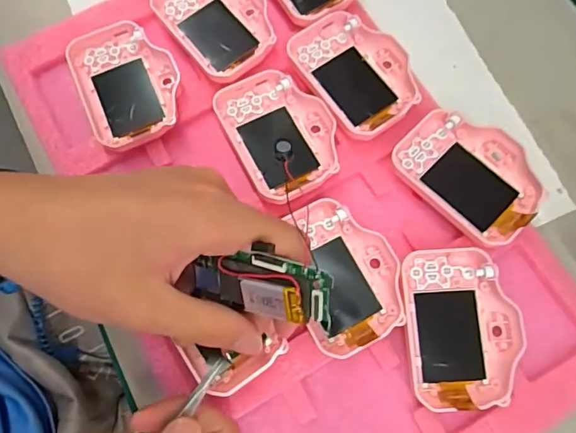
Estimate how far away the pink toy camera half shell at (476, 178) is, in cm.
28.6
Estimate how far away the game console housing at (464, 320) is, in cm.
26.1
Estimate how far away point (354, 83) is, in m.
0.297
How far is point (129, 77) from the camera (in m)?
0.297
